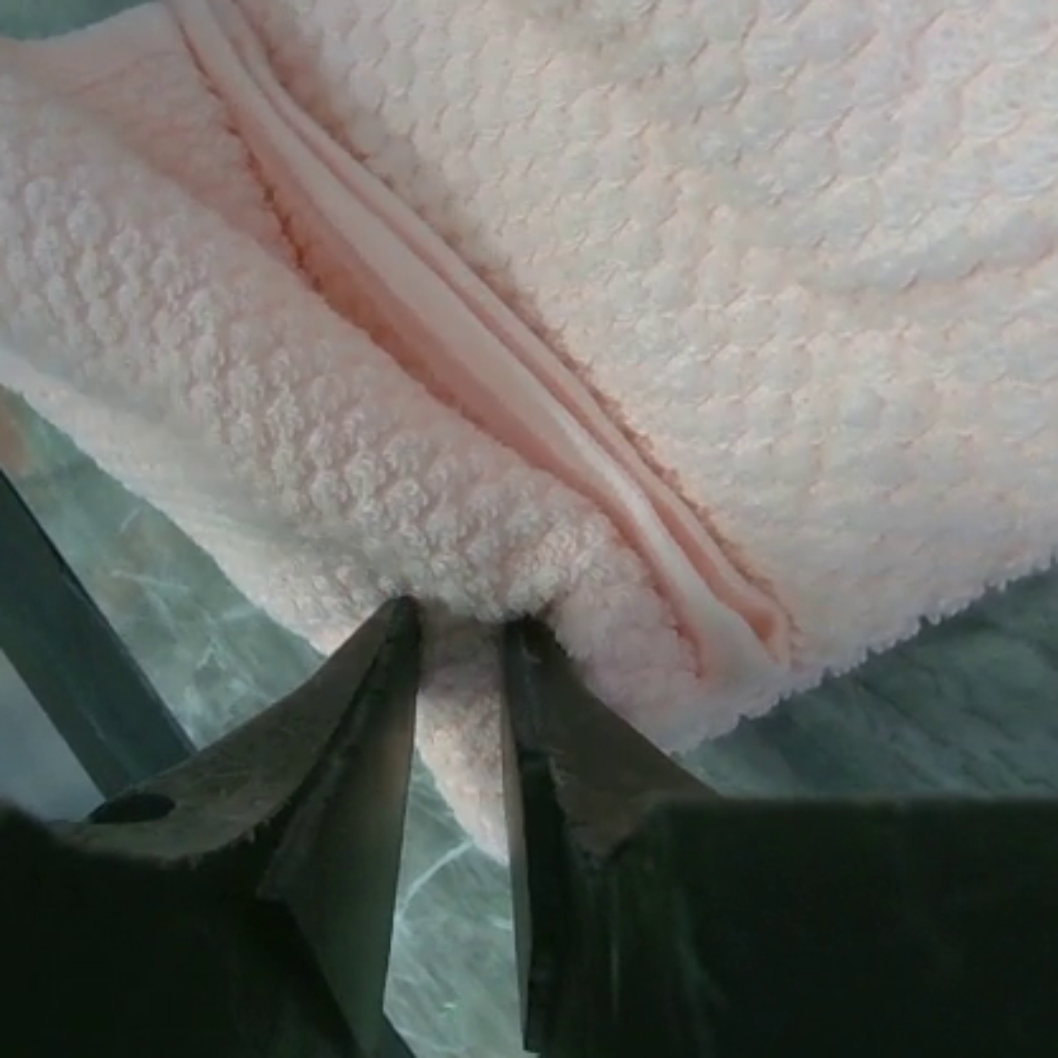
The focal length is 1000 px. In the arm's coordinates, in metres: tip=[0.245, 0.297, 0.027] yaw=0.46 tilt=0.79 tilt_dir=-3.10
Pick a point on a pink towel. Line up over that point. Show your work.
Pink towel: at (704, 277)
Spot straight below the gripper: (459, 623)
Error right in the picture ≈ 0.031 m
Error up in the picture ≈ 0.060 m
Picture right, in the arm's axes = (cos(yaw), sin(yaw)) = (cos(0.46), sin(0.46)) = (0.896, 0.444)
Picture up, in the arm's axes = (-sin(yaw), cos(yaw)) = (-0.444, 0.896)
Move = error right × picture right + error up × picture up = 0.031 × (0.896, 0.444) + 0.060 × (-0.444, 0.896) = (0.001, 0.068) m
New position = tip + move = (0.245, 0.297) + (0.001, 0.068) = (0.246, 0.365) m
Distance to move = √(0.001² + 0.068²) = 0.068 m
Lined up to begin with (within 0.02 m)? 0.068 ≥ 0.02, so no
